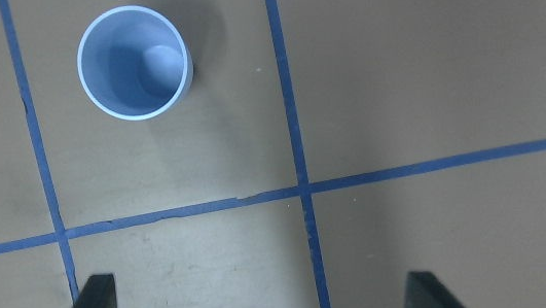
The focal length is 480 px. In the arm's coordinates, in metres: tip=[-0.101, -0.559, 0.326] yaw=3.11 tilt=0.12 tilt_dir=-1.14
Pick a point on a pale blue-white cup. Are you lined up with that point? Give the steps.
Pale blue-white cup: at (136, 70)
Where the gripper would land: (261, 171)
Offset right in the image ≈ -0.115 m
Offset up in the image ≈ 0.093 m
Image right, in the arm's axes = (cos(yaw), sin(yaw)) = (cos(3.11), sin(3.11)) = (-1.000, 0.032)
Image up, in the arm's axes = (-sin(yaw), cos(yaw)) = (-0.032, -1.000)
Move = offset right × image right + offset up × image up = -0.115 × (-1.000, 0.032) + 0.093 × (-0.032, -1.000) = (0.112, -0.097) m
Goal = tip + move = (-0.101, -0.559) + (0.112, -0.097) = (0.011, -0.656) m
Distance to move = √(0.112² + (-0.097)²) = 0.148 m
Lined up (within 0.02 m)? 0.148 ≥ 0.02, so no
